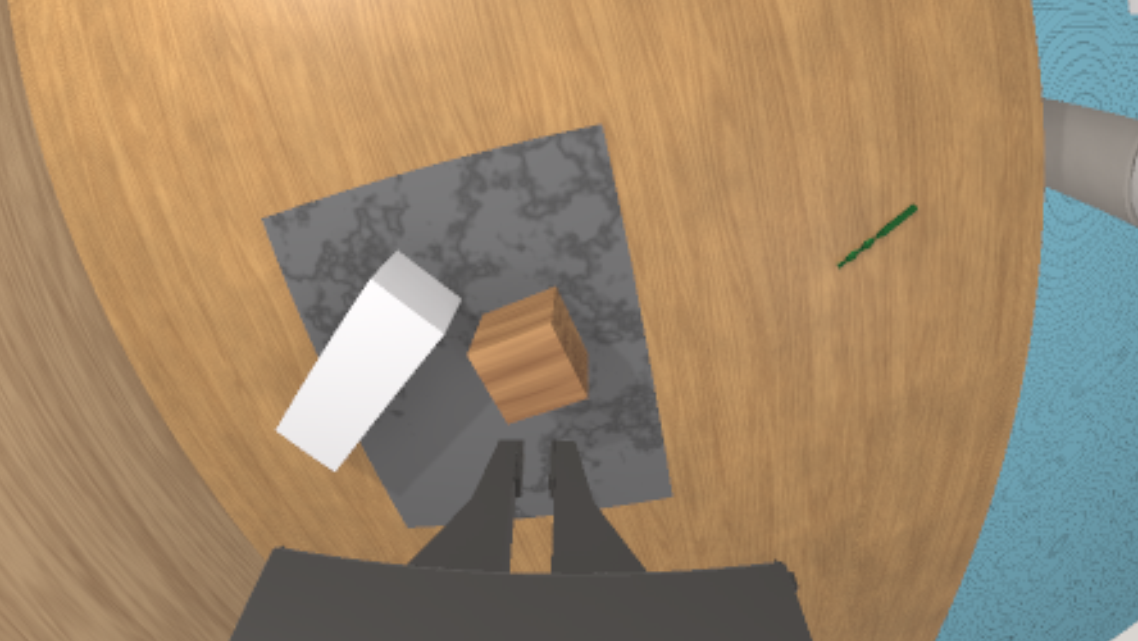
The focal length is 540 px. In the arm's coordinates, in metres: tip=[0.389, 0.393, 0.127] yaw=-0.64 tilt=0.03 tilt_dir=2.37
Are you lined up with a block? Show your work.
Block: pixel (531, 357)
Where the gripper would land: (559, 269)
Gap right in the picture ≈ -0.013 m
Gap up in the picture ≈ -0.031 m
Picture right, in the arm's axes = (cos(yaw), sin(yaw)) = (cos(-0.64), sin(-0.64)) = (0.802, -0.597)
Picture up, in the arm's axes = (-sin(yaw), cos(yaw)) = (0.597, 0.802)
Move = gap right × picture right + gap up × picture up = -0.013 × (0.802, -0.597) + (-0.031) × (0.597, 0.802) = (-0.029, -0.017) m
Goal = tip + move = (0.389, 0.393) + (-0.029, -0.017) = (0.360, 0.376) m
Distance to move = √((-0.029)² + (-0.017)²) = 0.034 m
Lined up (within 0.02 m)? 0.034 ≥ 0.02, so no
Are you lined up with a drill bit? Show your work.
Drill bit: pixel (880, 234)
Where the gripper would land: (559, 269)
Gap right in the picture ≈ 0.203 m
Gap up in the picture ≈ 0.031 m
Picture right, in the arm's axes = (cos(yaw), sin(yaw)) = (cos(-0.64), sin(-0.64)) = (0.802, -0.597)
Picture up, in the arm's axes = (-sin(yaw), cos(yaw)) = (0.597, 0.802)
Move = gap right × picture right + gap up × picture up = 0.203 × (0.802, -0.597) + 0.031 × (0.597, 0.802) = (0.181, -0.096) m
Goal = tip + move = (0.389, 0.393) + (0.181, -0.096) = (0.570, 0.297) m
Distance to move = √(0.181² + (-0.096)²) = 0.205 m
Lined up (within 0.02 m)? 0.205 ≥ 0.02, so no
